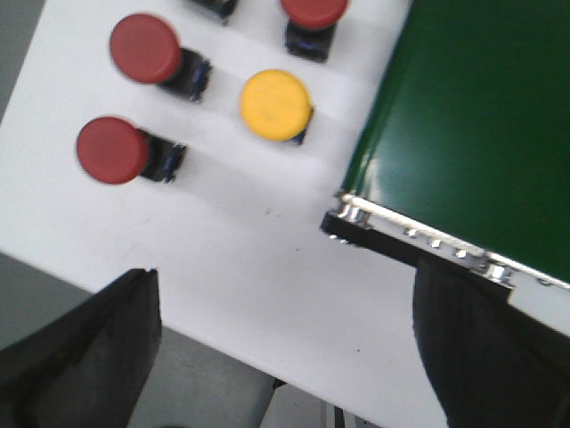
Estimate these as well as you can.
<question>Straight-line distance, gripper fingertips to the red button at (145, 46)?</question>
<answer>17.7 centimetres</answer>
